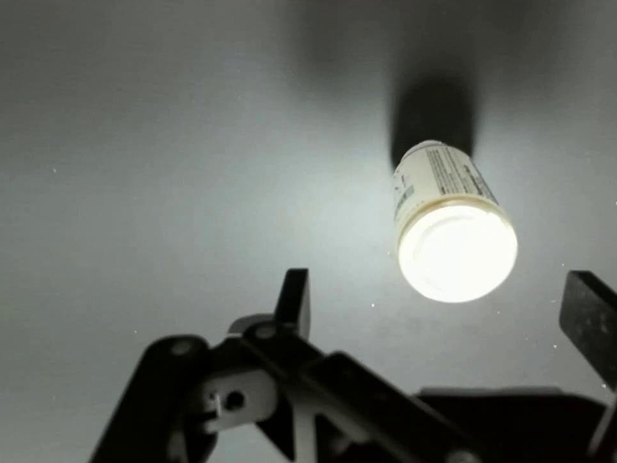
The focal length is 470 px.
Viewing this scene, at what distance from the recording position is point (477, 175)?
8.47 inches

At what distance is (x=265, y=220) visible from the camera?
1.037 feet

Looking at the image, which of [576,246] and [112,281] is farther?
[112,281]

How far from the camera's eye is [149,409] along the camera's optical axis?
0.091 m

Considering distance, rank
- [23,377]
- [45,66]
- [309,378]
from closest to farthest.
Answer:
[309,378]
[45,66]
[23,377]

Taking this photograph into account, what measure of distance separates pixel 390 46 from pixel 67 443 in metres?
0.426

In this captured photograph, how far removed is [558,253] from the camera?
0.986 ft

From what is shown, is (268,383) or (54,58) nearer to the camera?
(268,383)

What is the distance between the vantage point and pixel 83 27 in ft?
0.909

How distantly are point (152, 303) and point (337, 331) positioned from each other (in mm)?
137

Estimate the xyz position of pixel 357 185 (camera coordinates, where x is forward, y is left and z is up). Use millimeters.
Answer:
(297, -31, 29)

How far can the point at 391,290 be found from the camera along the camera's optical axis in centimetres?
32.8

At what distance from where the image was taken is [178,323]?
0.362 meters

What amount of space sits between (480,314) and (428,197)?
17.0 centimetres

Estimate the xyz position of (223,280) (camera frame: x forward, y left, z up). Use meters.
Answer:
(0.340, 0.059, -0.035)

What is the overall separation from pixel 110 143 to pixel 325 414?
26.6 centimetres

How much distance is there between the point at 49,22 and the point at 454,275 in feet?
0.852

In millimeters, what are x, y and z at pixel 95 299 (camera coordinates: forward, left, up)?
(361, 155, -50)

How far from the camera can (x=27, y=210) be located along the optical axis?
0.334 m

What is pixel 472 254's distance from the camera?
0.190 m

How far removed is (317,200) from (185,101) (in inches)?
3.89

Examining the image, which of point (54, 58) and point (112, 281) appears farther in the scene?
point (112, 281)

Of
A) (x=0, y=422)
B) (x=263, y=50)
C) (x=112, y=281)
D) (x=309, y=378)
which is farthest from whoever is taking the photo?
(x=0, y=422)
